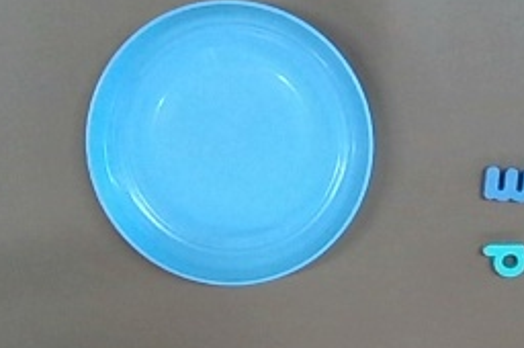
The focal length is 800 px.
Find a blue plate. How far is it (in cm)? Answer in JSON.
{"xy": [228, 144], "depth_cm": 56.6}
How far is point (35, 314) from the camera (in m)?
0.591
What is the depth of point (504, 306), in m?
0.594
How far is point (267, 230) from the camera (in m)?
0.576
